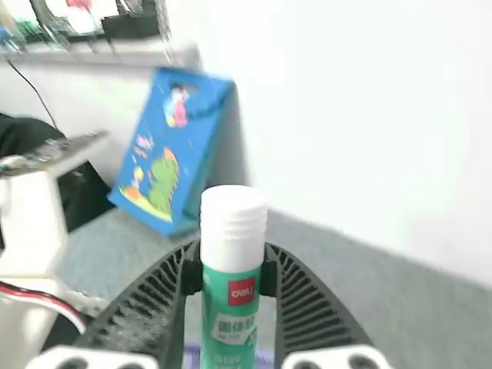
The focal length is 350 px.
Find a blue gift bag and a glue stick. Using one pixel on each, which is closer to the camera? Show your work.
Blue gift bag: pixel (163, 176), depth ≈ 57.9 cm
Glue stick: pixel (233, 223), depth ≈ 10.8 cm
Depths: 10.8 < 57.9
Closer: glue stick
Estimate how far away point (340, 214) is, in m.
0.514
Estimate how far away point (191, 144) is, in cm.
55.7
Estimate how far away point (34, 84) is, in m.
1.084
